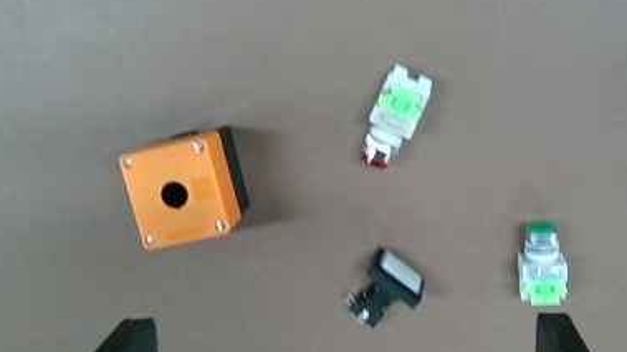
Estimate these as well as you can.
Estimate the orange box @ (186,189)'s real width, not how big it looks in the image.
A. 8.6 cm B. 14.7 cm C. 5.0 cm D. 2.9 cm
A.
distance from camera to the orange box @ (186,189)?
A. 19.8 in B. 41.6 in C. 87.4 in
A.
